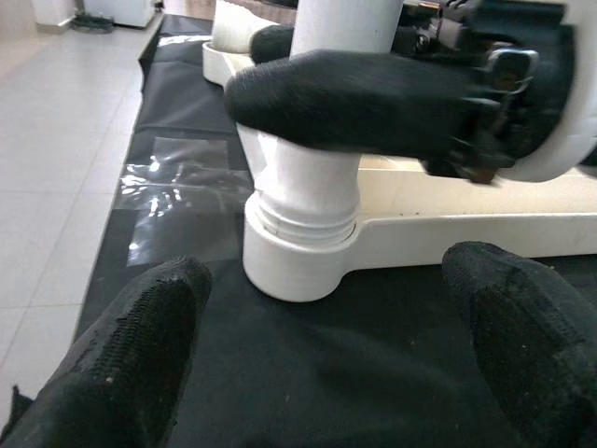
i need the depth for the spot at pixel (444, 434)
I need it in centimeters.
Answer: Looks like 14.2 centimeters.
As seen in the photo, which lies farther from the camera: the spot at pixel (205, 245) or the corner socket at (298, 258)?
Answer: That's the spot at pixel (205, 245).
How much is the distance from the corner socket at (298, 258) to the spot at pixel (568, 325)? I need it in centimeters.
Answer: Roughly 10.9 centimeters.
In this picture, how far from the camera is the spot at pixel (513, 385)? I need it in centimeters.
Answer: I'd estimate 6.9 centimeters.
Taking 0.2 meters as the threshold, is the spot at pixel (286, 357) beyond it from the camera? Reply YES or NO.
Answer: NO.
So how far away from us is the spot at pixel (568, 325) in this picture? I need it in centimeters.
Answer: Approximately 6.2 centimeters.
